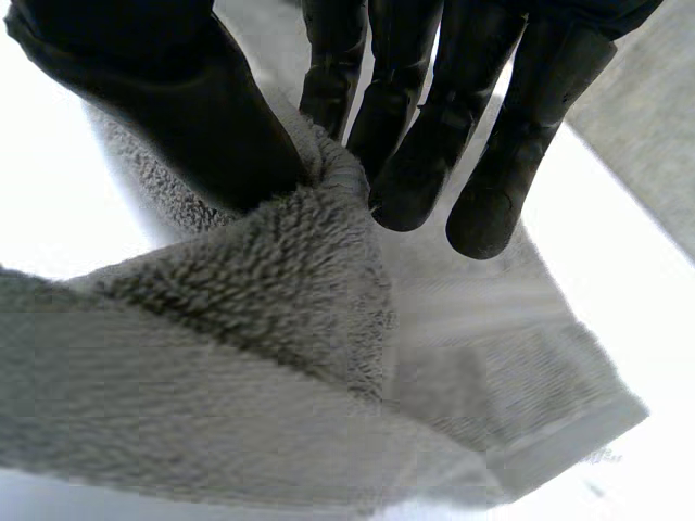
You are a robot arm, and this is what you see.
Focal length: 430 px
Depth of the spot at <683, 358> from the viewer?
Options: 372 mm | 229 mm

372 mm

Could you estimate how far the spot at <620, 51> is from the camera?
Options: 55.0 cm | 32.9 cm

55.0 cm

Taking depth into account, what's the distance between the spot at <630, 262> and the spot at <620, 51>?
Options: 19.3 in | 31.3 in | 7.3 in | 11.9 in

11.9 in

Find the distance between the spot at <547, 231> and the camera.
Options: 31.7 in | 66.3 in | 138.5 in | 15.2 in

15.2 in

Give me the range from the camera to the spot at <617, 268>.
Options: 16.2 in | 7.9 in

16.2 in

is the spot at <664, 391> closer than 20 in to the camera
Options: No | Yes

Yes

